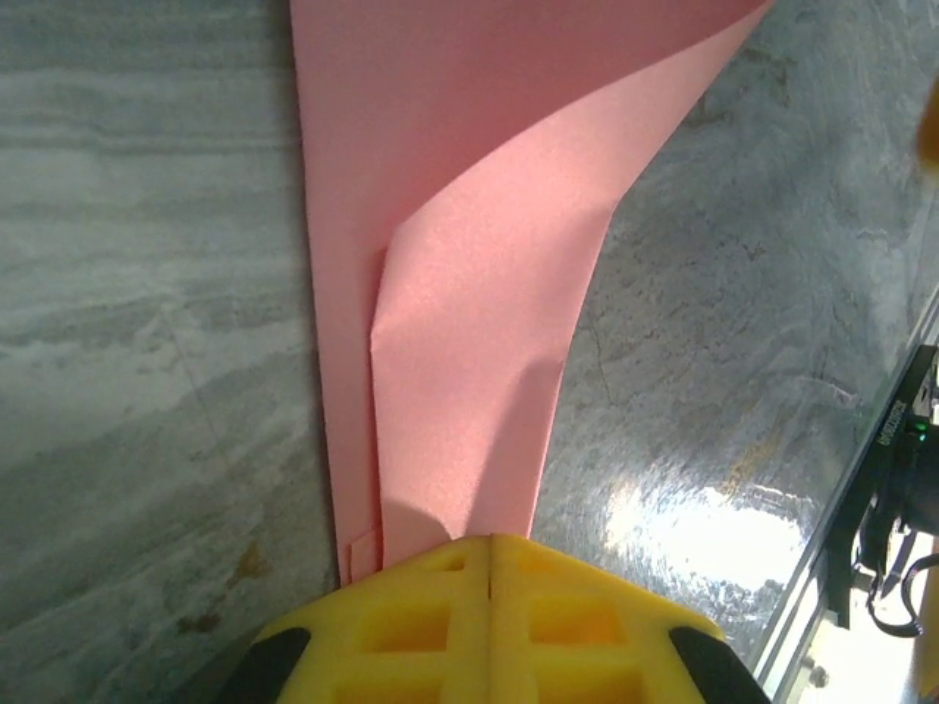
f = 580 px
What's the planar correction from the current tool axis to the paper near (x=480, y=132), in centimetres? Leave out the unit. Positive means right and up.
[-0.1, 6.5]
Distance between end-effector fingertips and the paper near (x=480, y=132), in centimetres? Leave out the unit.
6.7
